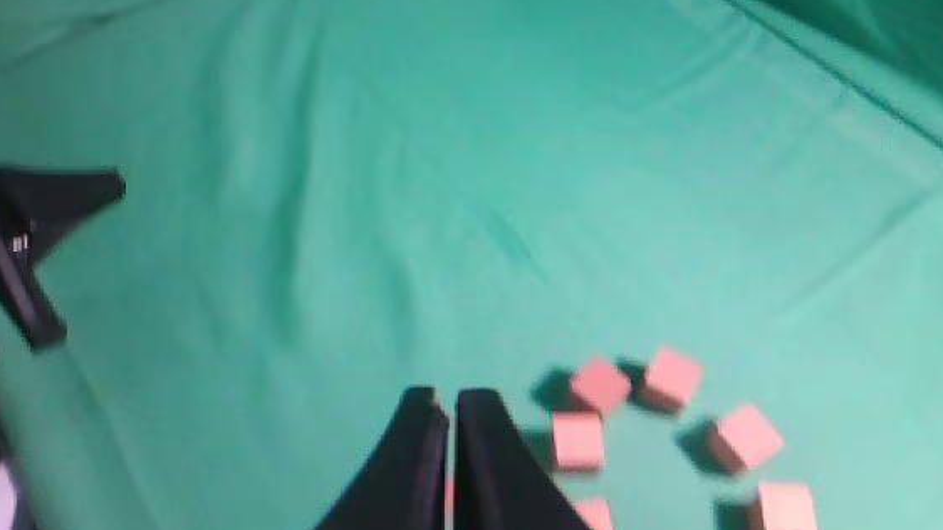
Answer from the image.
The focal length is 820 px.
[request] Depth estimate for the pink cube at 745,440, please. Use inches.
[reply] Approx. 20.6 inches.
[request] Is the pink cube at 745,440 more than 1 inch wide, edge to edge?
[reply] Yep.
